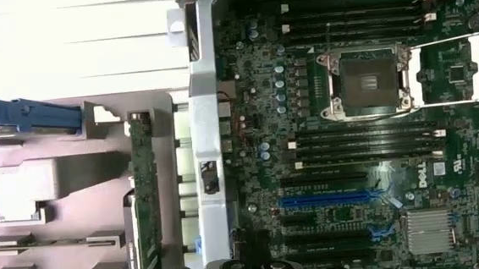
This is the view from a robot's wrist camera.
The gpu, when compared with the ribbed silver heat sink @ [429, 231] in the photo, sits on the left.
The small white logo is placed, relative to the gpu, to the right in this shot.
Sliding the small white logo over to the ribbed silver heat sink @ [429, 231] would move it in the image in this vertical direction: down.
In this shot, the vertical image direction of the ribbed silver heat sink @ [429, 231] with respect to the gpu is down.
